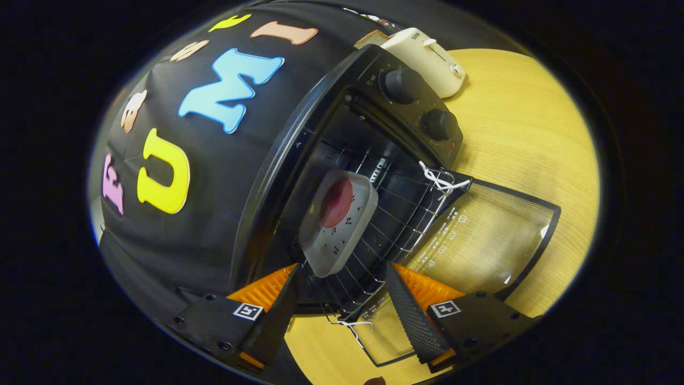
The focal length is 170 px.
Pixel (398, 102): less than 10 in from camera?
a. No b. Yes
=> b.
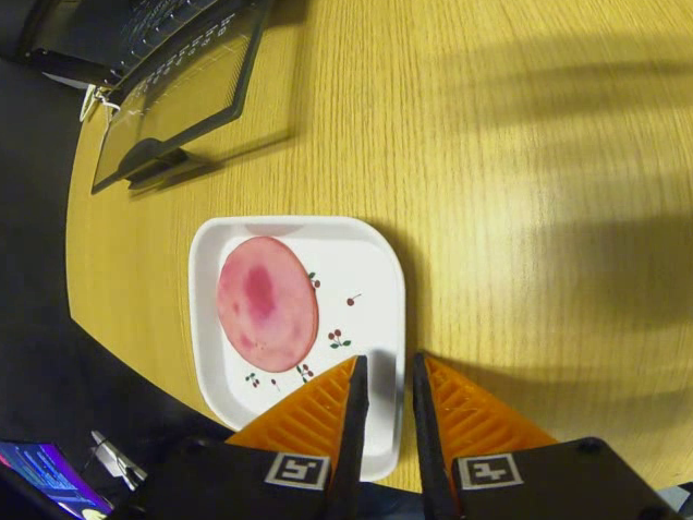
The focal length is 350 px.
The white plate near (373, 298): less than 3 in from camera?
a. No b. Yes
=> a.
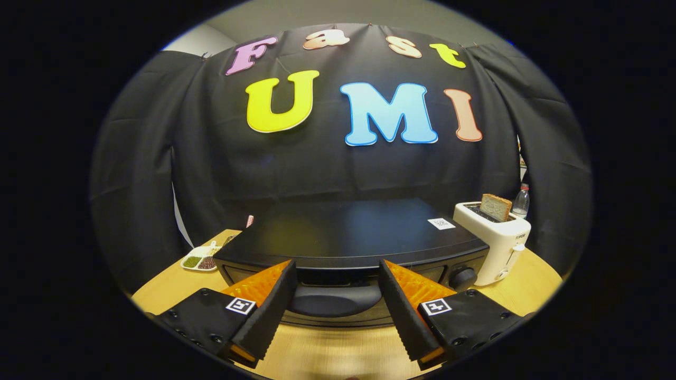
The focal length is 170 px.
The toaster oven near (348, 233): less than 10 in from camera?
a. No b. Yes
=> b.
